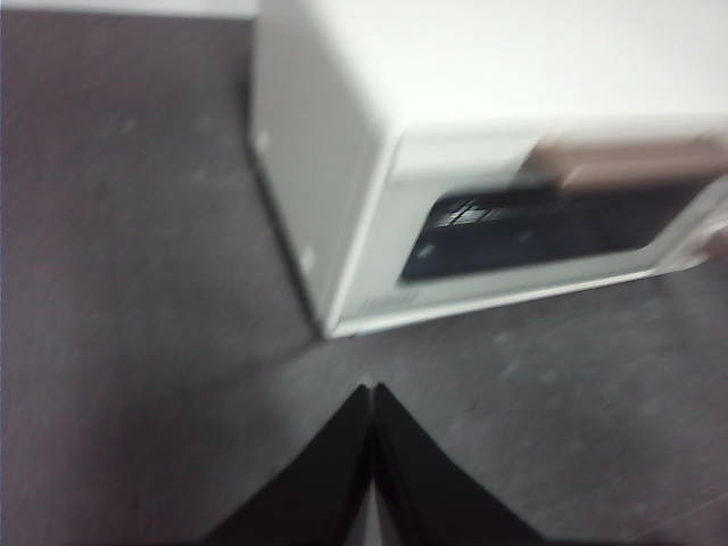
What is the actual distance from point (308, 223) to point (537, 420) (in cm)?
21.6

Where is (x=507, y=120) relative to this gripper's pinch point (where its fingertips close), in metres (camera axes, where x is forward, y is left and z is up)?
(0.106, -0.059, 0.098)

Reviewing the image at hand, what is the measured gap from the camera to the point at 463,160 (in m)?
0.243

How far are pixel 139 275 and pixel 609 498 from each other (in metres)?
0.361

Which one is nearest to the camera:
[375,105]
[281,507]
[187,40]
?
[281,507]

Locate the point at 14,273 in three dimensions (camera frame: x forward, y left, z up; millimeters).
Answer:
(352, 243, 0)

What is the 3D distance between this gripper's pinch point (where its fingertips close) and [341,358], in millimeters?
249

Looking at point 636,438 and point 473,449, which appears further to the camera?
point 636,438

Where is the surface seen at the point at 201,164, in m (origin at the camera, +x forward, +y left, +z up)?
(0.458, 0.151, 0.097)

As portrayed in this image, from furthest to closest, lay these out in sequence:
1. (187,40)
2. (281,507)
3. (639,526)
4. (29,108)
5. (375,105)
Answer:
(187,40), (29,108), (639,526), (375,105), (281,507)

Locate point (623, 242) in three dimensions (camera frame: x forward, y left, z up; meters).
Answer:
(0.393, -0.190, 0.023)

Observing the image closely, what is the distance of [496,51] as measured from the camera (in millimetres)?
263

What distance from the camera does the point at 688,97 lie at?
0.280 meters

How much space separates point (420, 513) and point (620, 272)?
1.348ft

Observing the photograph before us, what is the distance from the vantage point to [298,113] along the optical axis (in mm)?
314

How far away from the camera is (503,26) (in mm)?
282

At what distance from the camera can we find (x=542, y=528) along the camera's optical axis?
1.069ft

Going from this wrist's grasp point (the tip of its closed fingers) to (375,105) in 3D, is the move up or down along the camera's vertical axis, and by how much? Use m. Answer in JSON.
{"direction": "up", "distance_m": 0.100}

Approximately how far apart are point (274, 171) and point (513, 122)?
0.212 meters

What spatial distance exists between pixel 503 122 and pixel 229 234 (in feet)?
0.845

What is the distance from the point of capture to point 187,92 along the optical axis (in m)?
0.514

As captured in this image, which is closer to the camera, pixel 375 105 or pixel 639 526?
pixel 375 105

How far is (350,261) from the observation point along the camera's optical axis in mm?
288

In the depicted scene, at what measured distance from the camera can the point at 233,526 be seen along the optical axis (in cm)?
7.6

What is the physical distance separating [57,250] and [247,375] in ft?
0.547

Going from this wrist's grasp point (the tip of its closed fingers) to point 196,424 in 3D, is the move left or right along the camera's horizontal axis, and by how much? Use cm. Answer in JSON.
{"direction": "left", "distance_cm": 10.9}
